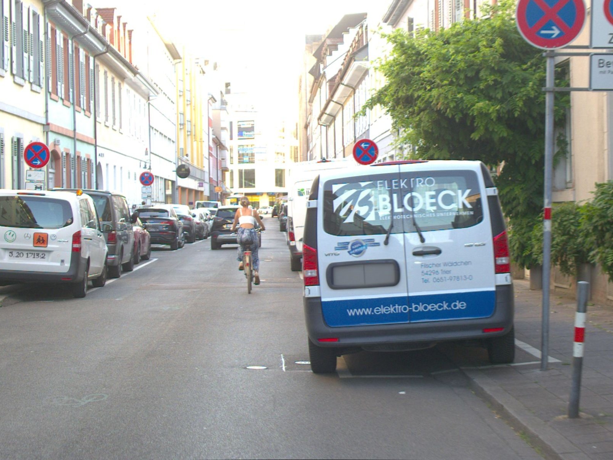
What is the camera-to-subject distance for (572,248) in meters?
17.9

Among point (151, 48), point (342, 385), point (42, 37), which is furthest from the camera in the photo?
point (151, 48)

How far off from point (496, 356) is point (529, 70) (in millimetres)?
8895

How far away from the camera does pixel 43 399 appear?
10.5 meters

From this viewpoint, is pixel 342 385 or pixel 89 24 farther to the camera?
pixel 89 24

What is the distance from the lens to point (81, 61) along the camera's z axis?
46.4 metres

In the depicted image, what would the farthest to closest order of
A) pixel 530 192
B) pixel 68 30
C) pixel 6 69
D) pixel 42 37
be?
pixel 68 30 > pixel 42 37 > pixel 6 69 > pixel 530 192

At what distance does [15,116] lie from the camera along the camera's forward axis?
34.9 meters

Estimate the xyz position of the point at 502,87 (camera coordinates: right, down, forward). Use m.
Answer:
(2.92, -2.11, 19.54)

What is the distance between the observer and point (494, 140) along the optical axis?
66.5 ft

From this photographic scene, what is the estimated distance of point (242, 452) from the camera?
821 cm

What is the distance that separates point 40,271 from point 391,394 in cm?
1286

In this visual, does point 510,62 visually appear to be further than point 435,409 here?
Yes

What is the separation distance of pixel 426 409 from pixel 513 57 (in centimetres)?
1106

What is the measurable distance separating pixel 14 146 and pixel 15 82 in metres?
1.76

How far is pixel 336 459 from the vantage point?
801 cm

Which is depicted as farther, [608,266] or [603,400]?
[608,266]

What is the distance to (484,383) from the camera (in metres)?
11.0

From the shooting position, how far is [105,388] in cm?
1117

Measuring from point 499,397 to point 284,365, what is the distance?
10.3ft

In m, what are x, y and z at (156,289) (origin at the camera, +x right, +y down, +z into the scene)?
(-2.86, 1.14, 24.94)

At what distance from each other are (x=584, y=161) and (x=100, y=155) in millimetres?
33380

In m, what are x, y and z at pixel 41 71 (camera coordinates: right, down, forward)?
(-7.78, -4.63, 38.54)
